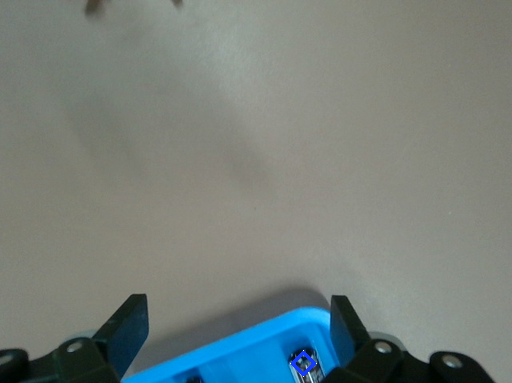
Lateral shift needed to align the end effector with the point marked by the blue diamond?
right 5.3 cm

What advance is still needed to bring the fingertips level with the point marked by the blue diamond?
12.1 cm

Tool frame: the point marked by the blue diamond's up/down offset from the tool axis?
down 11.0 cm

